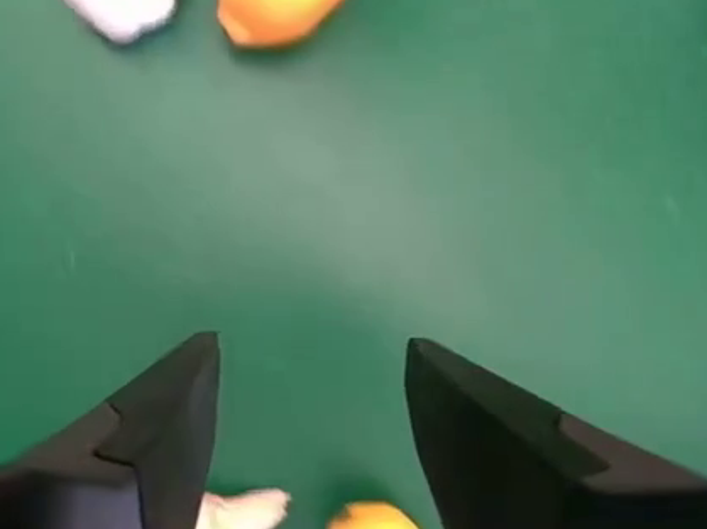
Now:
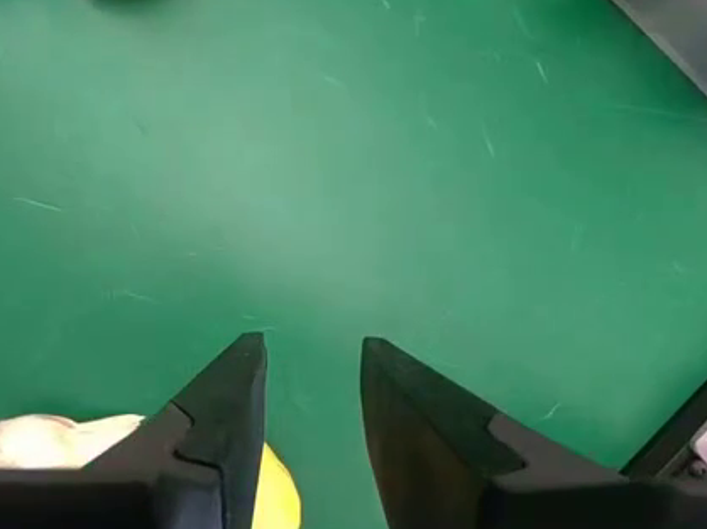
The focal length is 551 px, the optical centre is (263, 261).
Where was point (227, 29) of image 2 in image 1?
[380, 84]
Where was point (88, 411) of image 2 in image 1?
[238, 485]
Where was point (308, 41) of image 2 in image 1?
[469, 93]
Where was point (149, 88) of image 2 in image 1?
[299, 150]
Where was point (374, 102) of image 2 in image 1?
[543, 157]
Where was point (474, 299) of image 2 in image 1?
[658, 376]
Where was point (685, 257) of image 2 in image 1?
out of view
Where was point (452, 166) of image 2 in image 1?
[632, 227]
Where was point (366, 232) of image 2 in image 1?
[533, 301]
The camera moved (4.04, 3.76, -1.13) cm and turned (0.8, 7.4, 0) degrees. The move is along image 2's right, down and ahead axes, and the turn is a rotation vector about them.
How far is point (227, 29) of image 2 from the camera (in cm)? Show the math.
Same point in image 1: (380, 84)
Lens distortion: small
Corrected for the turn = (380, 84) rotated by (-0.8, -7.4, 0) degrees = (307, 96)
Disparity in x = 307 - 227 = 80 px
Pixels from centre = 307 - 263 = 44 px
Depth = (focal length · move right - pixels from centre · move ahead) / disparity = (551 · 4.04 - 44 · (-1.13)) / 80 = (2226.04 - (-49.72)) / 80 = 2275.76 / 80 = 28.4 cm
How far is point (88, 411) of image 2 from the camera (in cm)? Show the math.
Same point in image 1: (238, 485)
Lens distortion: small
Corrected for the turn = (238, 485) rotated by (-0.8, -7.4, 0) degrees = (166, 497)
Disparity in y = 497 - 411 = 86 px
Pixels from centre = 497 - 261 = 236 px
Depth = (focal length · move down - pixels from centre · move ahead) / disparity = (551 · 3.76 - 236 · (-1.13)) / 86 = (2071.76 - (-266.68)) / 86 = 2338.44 / 86 = 27.2 cm
